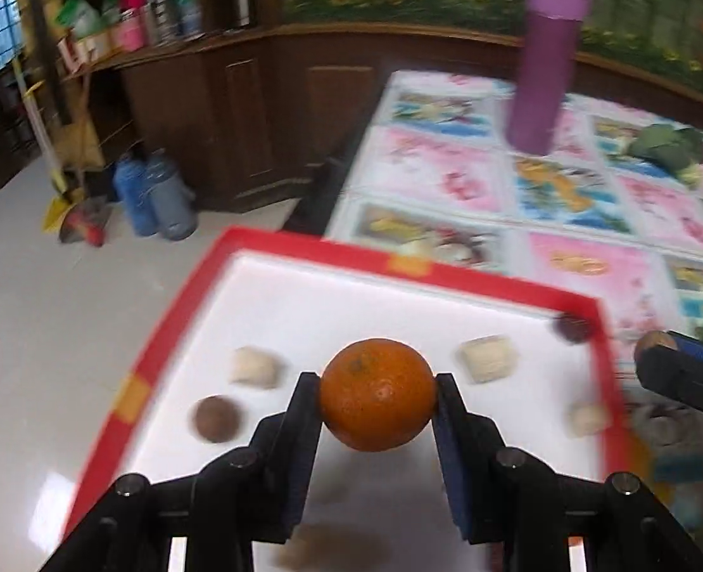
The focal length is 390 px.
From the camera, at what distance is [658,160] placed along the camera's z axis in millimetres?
404

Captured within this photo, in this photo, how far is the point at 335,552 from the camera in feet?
0.49

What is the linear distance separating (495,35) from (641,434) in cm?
125.4

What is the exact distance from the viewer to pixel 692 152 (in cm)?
36.1

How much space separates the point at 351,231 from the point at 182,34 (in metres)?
1.49

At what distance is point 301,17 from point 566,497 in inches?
58.36

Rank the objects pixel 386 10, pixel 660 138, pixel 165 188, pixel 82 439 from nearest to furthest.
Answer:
1. pixel 660 138
2. pixel 82 439
3. pixel 386 10
4. pixel 165 188

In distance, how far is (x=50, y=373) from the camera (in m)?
1.10

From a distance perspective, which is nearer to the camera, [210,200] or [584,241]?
[584,241]

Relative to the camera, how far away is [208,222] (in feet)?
5.25

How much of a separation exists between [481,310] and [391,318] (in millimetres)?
61

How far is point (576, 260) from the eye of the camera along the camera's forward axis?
0.29 meters

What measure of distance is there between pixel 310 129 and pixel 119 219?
106.4 cm

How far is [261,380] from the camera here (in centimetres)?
19.7

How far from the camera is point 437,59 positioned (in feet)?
3.64

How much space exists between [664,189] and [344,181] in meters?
0.41

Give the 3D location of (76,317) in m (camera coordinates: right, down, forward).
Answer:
(-1.098, 0.126, 1.275)

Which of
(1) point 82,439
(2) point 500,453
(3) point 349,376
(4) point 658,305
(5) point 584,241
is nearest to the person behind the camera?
(2) point 500,453

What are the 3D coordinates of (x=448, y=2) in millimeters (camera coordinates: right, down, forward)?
(307, -948, 1028)

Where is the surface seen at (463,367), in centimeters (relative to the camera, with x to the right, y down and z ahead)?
(6.6, 4.8, 22.1)

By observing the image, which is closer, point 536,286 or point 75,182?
point 536,286

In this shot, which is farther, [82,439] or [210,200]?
[210,200]

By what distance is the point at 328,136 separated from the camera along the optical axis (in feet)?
4.70
